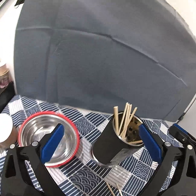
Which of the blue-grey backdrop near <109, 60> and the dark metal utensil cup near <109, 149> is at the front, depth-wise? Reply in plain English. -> It's the dark metal utensil cup.
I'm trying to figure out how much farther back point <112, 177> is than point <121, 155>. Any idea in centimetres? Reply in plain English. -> 3.5 cm behind.
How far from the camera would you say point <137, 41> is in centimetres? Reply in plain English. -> The camera is 25.0 cm from point <137, 41>.
